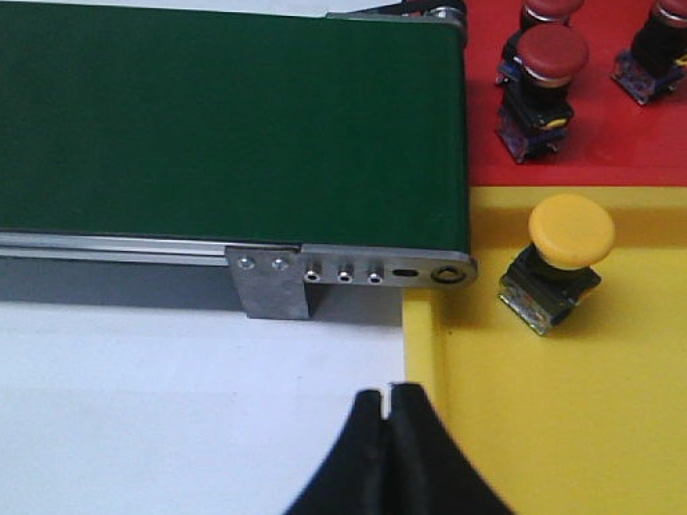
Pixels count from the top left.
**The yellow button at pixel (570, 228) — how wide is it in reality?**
roughly 0.037 m

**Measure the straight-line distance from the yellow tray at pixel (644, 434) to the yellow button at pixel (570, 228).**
roughly 0.112 m

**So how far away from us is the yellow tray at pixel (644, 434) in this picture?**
roughly 0.323 m

